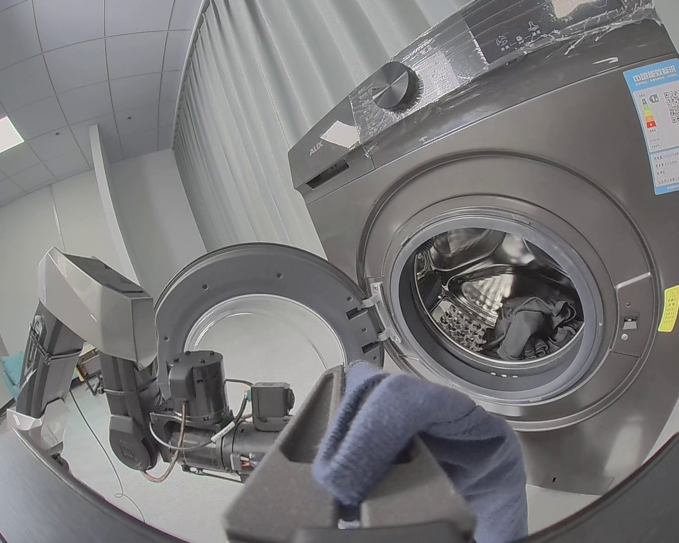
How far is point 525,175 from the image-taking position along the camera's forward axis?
0.198 m

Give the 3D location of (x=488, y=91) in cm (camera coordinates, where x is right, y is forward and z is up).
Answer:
(14.8, 17.5, 17.3)

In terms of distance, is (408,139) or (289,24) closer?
(408,139)

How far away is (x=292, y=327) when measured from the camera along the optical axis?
42.2cm

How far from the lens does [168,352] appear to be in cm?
38.9

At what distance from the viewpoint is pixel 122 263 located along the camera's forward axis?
8.332 ft

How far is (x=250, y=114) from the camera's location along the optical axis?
1410 mm

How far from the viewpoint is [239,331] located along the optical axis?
1.338ft

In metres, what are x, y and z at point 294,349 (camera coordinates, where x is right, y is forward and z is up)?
(-0.081, 0.427, -0.141)

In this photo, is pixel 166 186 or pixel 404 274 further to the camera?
pixel 166 186

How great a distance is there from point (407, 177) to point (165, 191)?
16.663ft

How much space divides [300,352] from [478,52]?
494 millimetres

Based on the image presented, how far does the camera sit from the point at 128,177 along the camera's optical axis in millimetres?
3446

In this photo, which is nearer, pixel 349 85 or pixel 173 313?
pixel 173 313

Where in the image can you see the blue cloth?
(414, 403)

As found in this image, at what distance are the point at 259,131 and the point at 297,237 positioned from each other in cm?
76.8

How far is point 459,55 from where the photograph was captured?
17.2 cm

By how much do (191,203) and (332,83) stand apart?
423.0 cm
